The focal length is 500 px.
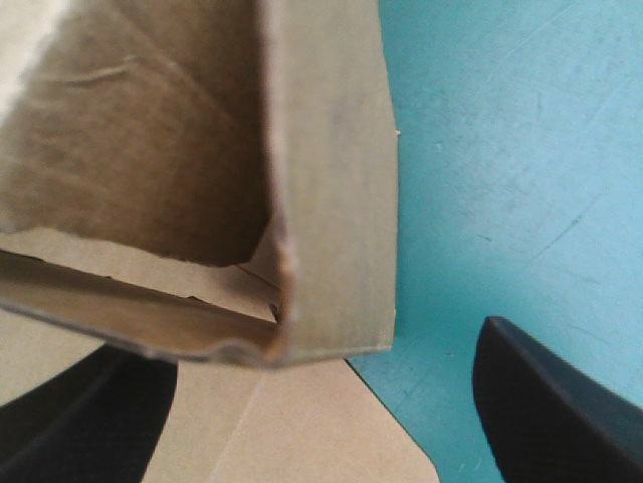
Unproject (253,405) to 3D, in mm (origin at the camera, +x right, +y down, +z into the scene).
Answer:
(-34, 94, 252)

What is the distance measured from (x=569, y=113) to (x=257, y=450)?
0.217 meters

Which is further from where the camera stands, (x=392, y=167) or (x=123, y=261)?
(x=123, y=261)

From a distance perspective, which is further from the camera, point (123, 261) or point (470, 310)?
point (123, 261)

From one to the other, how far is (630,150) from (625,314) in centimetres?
7.0

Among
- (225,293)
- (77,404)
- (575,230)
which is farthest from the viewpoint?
(225,293)

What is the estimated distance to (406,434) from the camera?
0.230 meters

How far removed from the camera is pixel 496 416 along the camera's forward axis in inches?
4.27

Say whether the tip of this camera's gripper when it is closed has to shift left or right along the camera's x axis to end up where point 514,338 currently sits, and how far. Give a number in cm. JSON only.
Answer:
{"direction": "right", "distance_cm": 4.0}

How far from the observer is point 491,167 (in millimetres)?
230

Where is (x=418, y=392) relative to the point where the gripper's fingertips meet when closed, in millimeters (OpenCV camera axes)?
(44, 48, 108)

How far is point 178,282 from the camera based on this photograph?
0.889 ft

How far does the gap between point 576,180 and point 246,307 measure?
16.8 cm

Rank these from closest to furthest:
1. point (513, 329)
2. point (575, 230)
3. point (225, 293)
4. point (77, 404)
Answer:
point (77, 404) < point (513, 329) < point (575, 230) < point (225, 293)

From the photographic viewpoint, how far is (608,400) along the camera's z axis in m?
0.083

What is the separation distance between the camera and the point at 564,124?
0.733 feet

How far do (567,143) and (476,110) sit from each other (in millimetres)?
42

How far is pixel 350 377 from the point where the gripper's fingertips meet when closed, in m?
0.126

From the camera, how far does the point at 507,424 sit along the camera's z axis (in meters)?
0.103

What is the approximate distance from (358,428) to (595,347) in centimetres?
11.0

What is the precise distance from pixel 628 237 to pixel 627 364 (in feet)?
0.172

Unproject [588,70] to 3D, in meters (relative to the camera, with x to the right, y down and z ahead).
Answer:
(0.119, -0.065, 0.223)

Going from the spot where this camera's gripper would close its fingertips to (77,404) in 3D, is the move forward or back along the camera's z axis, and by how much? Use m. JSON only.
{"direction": "back", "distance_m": 0.044}

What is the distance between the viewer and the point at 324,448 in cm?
24.0

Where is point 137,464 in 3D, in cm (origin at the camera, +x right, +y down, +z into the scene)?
(-3.7, 4.9, 10.1)

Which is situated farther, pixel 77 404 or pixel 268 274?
pixel 268 274

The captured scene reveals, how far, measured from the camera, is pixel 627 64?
21.8 centimetres
